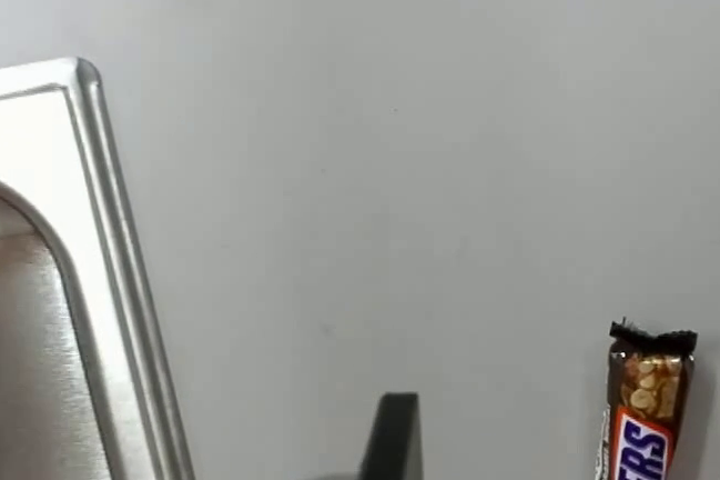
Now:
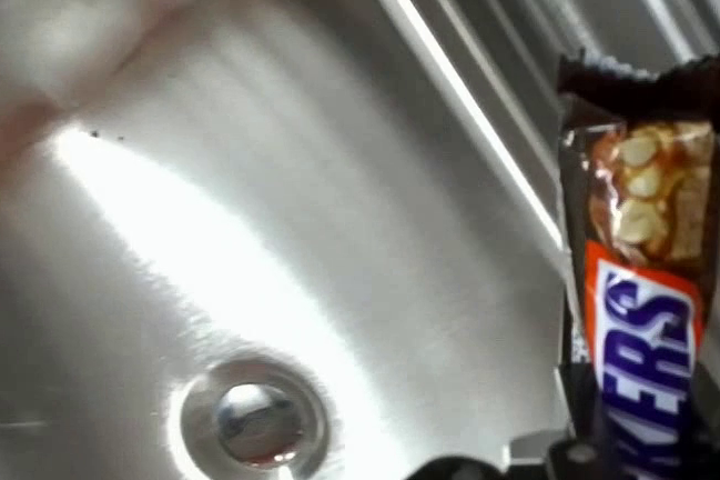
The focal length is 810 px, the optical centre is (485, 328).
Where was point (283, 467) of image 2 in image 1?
out of view
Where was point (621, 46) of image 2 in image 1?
hidden
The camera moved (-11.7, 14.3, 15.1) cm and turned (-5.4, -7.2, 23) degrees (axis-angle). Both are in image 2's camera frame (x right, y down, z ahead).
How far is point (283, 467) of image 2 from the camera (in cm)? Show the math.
In image 1: out of view, so can't triangulate
Estimated depth: about 37.7 cm
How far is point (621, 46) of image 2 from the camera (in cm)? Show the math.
In image 1: hidden, so can't triangulate
Estimated depth: about 21.2 cm
